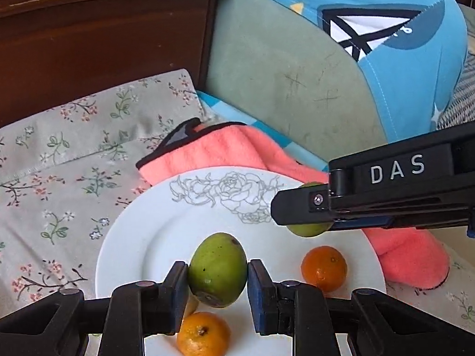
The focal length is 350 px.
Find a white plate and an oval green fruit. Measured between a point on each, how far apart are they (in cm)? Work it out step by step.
White plate: at (159, 230), depth ≈ 25.8 cm
Oval green fruit: at (216, 276), depth ≈ 13.8 cm
Gap across the image ≈ 4.5 cm
Depth gap = 25.8 - 13.8 = 12.0 cm
Straight-line distance = √(gap across the image² + depth gap²) = √(4.5² + 12.0²) = 12.8 cm
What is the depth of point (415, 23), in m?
0.264
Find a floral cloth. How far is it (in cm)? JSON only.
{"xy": [5, 221], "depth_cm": 25.3}
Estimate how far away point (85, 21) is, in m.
0.314
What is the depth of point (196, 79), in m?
0.488
